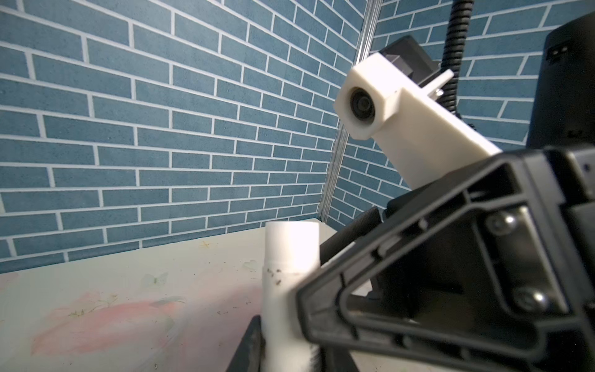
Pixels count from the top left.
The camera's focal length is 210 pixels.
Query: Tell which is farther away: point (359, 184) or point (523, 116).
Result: point (359, 184)
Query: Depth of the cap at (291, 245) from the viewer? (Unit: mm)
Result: 78
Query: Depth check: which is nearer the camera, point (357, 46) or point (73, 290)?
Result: point (73, 290)
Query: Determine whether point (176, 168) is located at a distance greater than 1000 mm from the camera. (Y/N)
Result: N
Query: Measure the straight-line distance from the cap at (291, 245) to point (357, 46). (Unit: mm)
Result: 837
